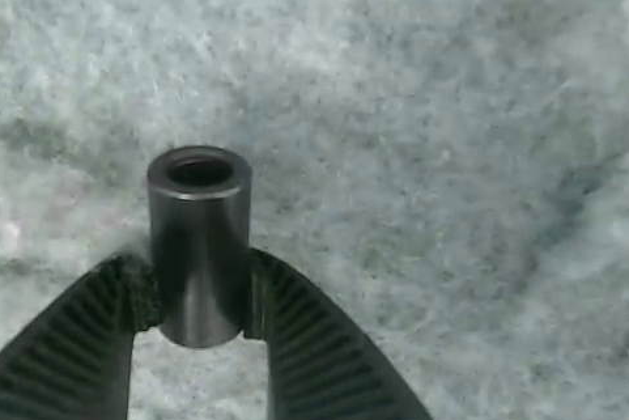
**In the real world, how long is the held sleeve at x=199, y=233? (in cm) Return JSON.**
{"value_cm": 4.0}

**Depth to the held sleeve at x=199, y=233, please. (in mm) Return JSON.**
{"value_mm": 104}

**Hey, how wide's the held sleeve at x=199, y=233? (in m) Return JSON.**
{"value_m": 0.018}

